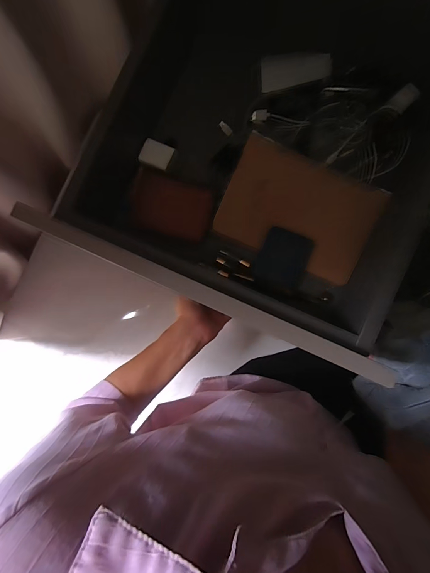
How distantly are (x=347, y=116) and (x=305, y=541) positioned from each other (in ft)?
1.512

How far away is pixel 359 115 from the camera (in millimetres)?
385

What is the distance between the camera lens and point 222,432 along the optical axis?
0.774ft

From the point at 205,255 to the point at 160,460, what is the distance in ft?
0.889

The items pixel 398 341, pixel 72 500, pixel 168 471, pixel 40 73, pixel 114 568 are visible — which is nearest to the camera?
pixel 114 568

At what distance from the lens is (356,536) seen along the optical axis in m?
0.186

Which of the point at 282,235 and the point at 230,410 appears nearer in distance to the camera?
the point at 230,410

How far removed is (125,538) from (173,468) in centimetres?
6.0

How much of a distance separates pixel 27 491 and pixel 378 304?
1.059 ft

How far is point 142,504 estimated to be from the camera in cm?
16.0

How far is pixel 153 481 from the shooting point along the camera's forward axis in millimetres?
176

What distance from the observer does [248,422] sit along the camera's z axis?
25.4 cm

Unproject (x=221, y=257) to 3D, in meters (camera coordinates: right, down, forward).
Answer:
(0.010, -0.042, 0.406)

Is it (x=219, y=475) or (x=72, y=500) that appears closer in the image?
(x=72, y=500)

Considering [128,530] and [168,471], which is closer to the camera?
[128,530]

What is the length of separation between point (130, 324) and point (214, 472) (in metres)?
0.475

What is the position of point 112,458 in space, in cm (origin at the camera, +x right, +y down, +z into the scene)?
(-6.9, 11.6, 19.0)

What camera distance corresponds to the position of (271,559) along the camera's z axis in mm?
145

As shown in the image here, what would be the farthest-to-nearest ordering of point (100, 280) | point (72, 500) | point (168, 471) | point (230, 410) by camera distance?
point (100, 280)
point (230, 410)
point (168, 471)
point (72, 500)

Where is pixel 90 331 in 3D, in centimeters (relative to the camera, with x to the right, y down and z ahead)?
(-28.0, 10.1, 63.1)

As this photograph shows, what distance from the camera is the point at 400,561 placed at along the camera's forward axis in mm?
187

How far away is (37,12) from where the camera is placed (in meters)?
0.414

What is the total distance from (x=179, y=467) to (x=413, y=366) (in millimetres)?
371
